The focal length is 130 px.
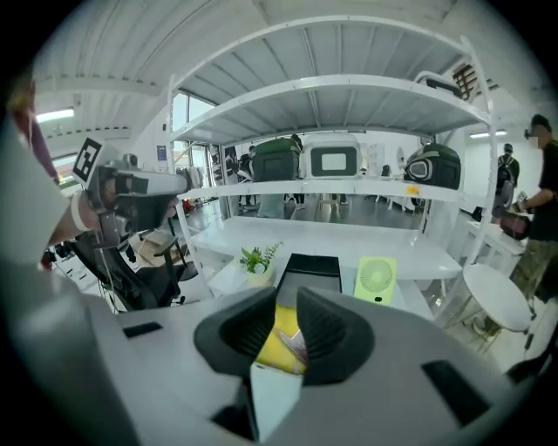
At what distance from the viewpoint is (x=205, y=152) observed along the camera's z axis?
14.169ft

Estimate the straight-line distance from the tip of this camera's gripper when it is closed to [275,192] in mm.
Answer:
491

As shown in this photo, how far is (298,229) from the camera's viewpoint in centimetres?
104.8

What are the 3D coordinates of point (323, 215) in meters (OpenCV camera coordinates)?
(0.803, -0.136, 2.673)

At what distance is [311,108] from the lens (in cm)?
60.1

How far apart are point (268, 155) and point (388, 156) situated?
450.7 centimetres

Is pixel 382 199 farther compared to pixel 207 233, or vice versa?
pixel 382 199

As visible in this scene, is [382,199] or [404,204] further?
[382,199]

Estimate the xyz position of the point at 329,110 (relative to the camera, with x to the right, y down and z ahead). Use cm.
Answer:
(25.6, -64.5, 59.6)

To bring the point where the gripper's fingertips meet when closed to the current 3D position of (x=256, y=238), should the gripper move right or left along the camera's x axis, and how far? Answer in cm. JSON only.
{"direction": "left", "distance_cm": 19.5}

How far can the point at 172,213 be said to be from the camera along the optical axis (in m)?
0.184

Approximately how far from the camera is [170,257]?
707 millimetres

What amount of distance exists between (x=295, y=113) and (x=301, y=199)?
2442 millimetres

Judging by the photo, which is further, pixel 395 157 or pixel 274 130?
pixel 395 157

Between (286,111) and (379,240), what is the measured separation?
1.035 metres

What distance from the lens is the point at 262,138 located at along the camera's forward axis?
104.8cm

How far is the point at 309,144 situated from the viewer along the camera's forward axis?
0.604 metres

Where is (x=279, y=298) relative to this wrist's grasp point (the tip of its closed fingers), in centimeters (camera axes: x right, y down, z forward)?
(-0.9, 18.4, 26.6)

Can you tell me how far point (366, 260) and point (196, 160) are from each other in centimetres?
557.2

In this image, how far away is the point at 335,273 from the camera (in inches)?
17.53

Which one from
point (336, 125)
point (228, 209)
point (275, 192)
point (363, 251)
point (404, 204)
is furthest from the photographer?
point (404, 204)

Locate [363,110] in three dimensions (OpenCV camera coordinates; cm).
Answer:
(44.9, -64.1, 54.4)

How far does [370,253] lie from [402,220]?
242.8cm

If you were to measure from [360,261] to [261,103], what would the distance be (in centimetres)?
82.8

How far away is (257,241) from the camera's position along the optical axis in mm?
892

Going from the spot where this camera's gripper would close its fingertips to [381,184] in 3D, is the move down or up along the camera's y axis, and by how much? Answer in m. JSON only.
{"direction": "up", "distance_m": 0.197}

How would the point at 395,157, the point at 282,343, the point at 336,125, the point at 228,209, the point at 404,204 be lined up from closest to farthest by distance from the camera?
the point at 282,343 < the point at 336,125 < the point at 228,209 < the point at 404,204 < the point at 395,157
